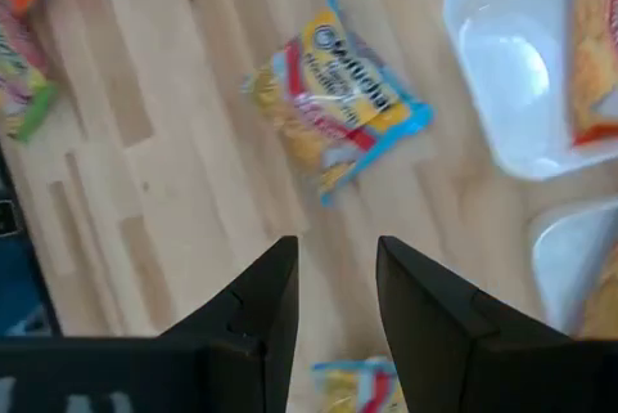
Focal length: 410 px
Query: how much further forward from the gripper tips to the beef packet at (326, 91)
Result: Looks like 248 millimetres.
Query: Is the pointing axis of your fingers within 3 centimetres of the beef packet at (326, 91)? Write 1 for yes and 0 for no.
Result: 1
